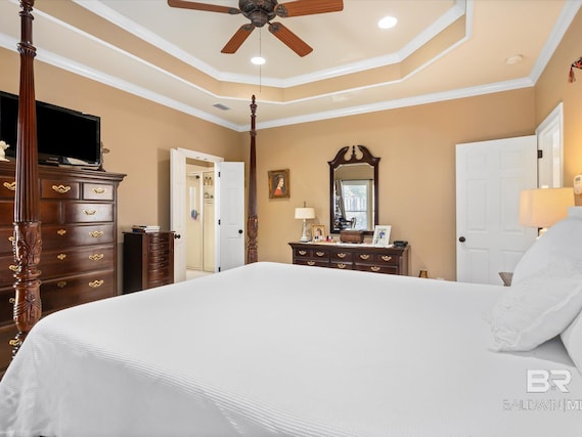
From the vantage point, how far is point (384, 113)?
4.28 meters

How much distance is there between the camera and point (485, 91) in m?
3.64

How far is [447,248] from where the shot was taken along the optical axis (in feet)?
12.7

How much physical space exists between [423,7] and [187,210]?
569 centimetres

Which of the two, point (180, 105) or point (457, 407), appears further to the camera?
point (180, 105)

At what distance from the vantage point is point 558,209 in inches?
79.0

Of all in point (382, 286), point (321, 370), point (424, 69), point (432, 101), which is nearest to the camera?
point (321, 370)

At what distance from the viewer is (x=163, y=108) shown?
4.20m

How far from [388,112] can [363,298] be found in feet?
11.4

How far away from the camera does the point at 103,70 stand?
3.38 meters

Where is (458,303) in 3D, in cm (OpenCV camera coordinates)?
(76, 38, 137)

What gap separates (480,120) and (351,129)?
1.65 meters

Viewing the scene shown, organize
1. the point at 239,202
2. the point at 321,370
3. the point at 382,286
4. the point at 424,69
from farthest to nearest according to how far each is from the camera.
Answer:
the point at 239,202
the point at 424,69
the point at 382,286
the point at 321,370

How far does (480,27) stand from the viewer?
2476 mm

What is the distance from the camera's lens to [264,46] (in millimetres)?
3355

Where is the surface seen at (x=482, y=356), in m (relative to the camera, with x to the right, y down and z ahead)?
(0.54, 0.39, 0.85)

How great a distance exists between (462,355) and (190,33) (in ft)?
11.6

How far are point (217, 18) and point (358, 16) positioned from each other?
1297mm

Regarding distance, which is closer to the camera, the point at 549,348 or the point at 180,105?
the point at 549,348

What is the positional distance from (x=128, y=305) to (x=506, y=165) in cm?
390

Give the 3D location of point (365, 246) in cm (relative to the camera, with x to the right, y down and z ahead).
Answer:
(96, 36, 393)

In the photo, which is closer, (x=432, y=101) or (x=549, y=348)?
(x=549, y=348)

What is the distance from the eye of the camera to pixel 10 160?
8.35 ft
